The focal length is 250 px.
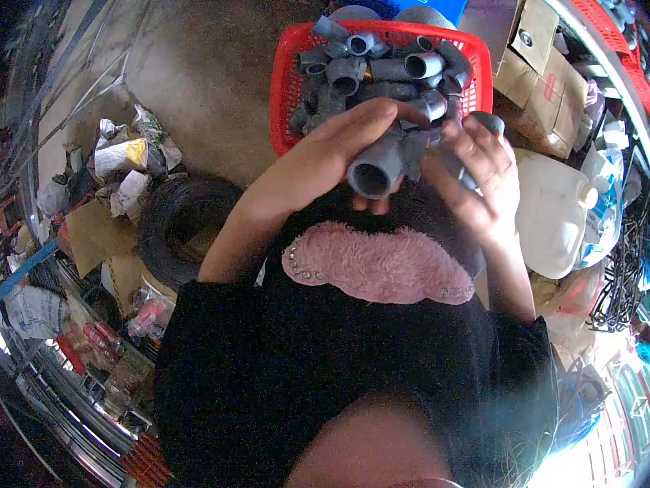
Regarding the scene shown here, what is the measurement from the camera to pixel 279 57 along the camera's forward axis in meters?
0.265

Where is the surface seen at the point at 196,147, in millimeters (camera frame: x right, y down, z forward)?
(-609, -450, 1002)

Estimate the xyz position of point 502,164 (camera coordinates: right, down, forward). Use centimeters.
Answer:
(12.3, -5.6, 13.6)

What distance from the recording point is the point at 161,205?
901 mm

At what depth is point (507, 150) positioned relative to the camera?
0.140 meters

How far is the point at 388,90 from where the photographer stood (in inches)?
10.30

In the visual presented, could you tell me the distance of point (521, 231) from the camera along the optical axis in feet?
1.731

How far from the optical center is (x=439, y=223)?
259mm

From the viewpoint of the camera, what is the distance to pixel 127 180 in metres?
0.764

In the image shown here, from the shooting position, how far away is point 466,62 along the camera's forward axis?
0.702 feet

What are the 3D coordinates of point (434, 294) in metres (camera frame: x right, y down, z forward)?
(0.089, 0.041, 0.187)

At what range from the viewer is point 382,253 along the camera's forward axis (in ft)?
0.652
